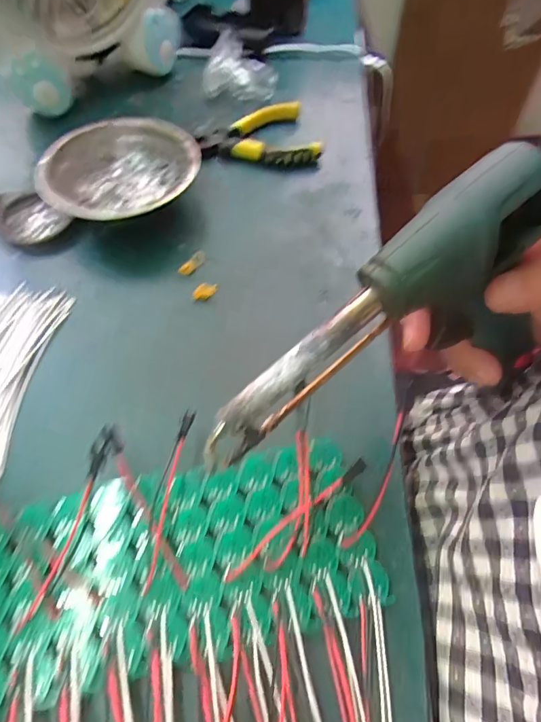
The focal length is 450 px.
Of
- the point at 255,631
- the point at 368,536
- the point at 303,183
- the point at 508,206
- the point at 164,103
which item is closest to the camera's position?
the point at 508,206

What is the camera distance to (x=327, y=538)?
0.850ft

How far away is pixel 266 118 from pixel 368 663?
432 millimetres

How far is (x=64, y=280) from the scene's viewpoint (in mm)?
361

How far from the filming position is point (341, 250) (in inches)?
14.98

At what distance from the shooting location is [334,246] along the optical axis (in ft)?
1.258

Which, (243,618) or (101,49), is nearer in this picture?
(243,618)

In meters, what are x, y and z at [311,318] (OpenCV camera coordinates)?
(0.033, -0.035, 0.364)

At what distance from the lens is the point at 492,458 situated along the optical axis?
0.243m

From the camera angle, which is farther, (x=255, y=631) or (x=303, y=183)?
(x=303, y=183)

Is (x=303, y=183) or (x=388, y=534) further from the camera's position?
(x=303, y=183)

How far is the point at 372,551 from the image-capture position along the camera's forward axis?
254mm

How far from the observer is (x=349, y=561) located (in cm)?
25.0

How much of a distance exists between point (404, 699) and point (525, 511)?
0.112 metres

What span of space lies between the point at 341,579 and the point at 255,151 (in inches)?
14.20

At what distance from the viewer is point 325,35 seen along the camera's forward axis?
1.943ft

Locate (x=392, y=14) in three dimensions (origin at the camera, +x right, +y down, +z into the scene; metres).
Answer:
(0.137, -0.389, 0.502)

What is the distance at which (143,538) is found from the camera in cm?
25.3

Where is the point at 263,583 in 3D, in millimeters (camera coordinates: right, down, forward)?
(-4, 120, 245)

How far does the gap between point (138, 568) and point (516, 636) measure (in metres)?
0.188

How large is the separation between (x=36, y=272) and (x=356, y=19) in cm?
49.3

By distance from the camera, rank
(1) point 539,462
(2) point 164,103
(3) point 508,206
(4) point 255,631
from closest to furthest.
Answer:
1. (3) point 508,206
2. (1) point 539,462
3. (4) point 255,631
4. (2) point 164,103

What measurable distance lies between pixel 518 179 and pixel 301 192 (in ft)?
0.833
